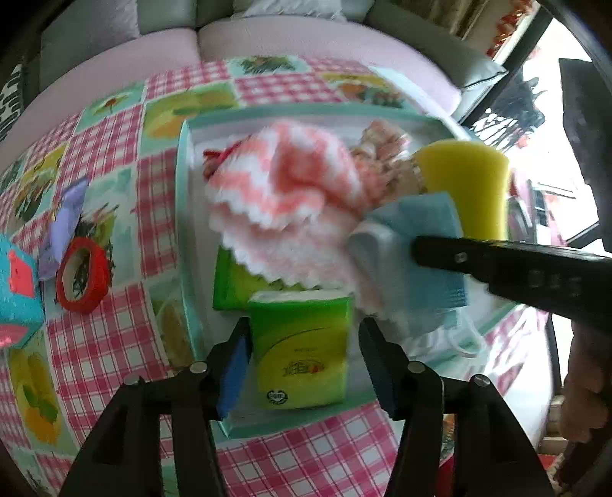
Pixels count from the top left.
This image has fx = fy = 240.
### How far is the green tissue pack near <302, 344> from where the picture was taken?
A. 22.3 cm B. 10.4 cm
B

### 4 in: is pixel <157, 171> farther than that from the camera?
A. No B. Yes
B

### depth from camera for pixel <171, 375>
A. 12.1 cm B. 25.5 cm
A

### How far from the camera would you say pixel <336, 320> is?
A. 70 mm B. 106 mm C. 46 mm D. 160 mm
B

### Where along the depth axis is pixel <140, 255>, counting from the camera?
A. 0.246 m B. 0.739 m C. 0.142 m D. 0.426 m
C

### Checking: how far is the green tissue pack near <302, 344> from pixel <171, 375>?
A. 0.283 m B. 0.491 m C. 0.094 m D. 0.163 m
C

